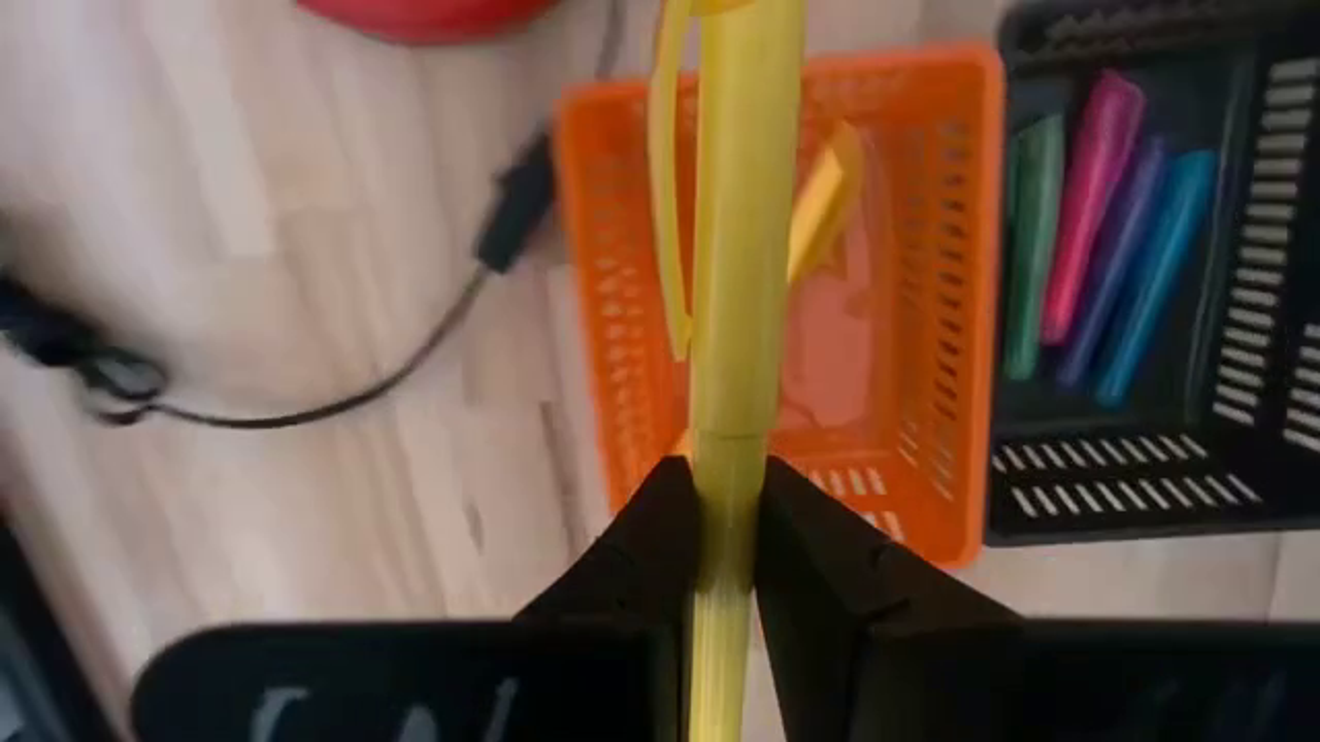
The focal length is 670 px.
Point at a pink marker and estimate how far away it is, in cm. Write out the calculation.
Location: (1110, 116)
Endpoints: (1042, 320), (1125, 78)
Size in pixels = √((1125 − 1042)² + (320 − 78)²) = 256 px
Real size ≈ 7.8 cm
Distance = focal length × real size ÷ size in pixels = 670 × 7.8 ÷ 256 = 20.4 cm
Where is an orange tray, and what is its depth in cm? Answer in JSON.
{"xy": [881, 431], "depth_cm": 25.2}
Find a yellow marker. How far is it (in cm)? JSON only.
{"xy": [731, 328], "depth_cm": 8.0}
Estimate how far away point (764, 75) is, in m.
0.07
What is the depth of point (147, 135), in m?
0.23
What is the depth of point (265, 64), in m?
0.23
